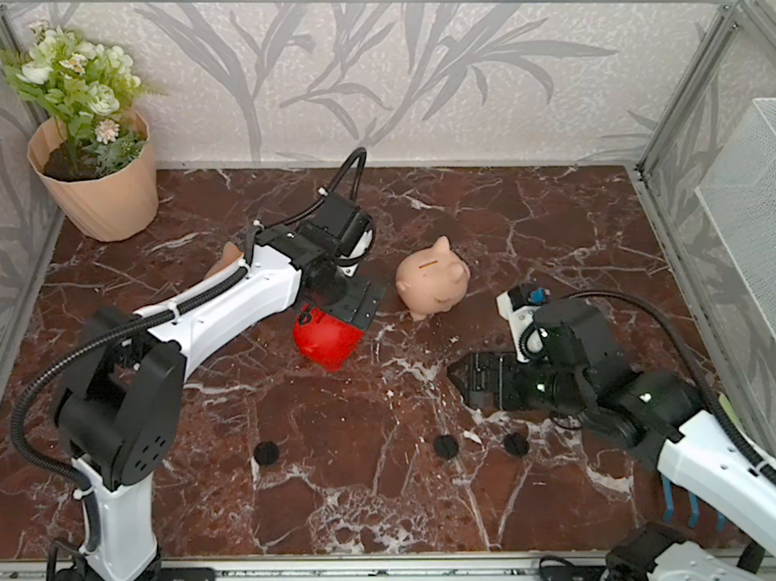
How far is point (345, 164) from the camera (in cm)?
75.6
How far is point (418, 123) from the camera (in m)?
1.20
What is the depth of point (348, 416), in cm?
90.4
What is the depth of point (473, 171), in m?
1.23
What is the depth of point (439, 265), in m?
0.96
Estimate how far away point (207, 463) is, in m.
0.86
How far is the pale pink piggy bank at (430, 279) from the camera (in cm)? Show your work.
Endpoints: (400, 301), (461, 257)
Physical size ~ 12.0 cm
Size in pixels = sqrt((461 - 400)**2 + (301 - 257)**2) = 75 px
Focal length ~ 610 px
Depth = focal length * physical size / size in pixels = 610 * 12.0 / 75 = 97.6 cm
